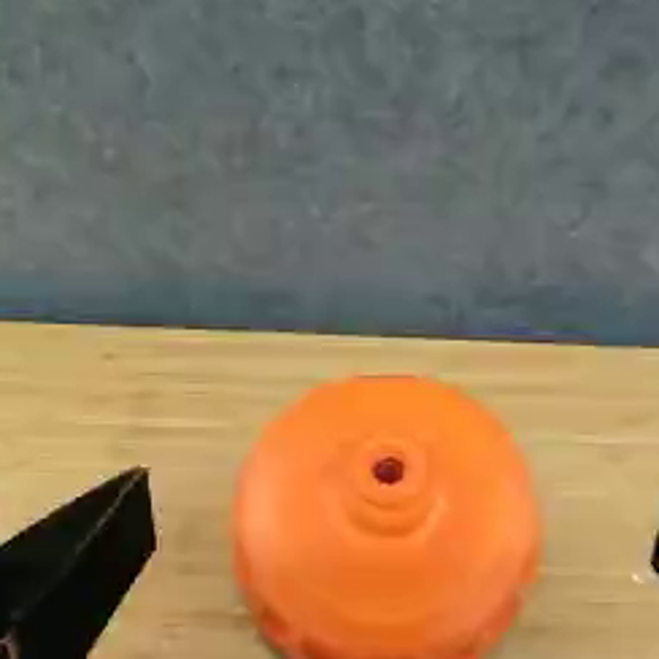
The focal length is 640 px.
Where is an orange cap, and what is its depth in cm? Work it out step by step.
Pixel: (384, 522)
Edge pixels: (230, 537), (541, 537)
Span in pixels = 541 - 230 = 311 px
True span ≈ 6.7 cm
Depth = focal length · true span / span in pixels = 640 · 6.7 / 311 = 13.8 cm
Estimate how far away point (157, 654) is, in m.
0.304
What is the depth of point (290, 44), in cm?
28.1
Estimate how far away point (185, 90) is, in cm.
30.0
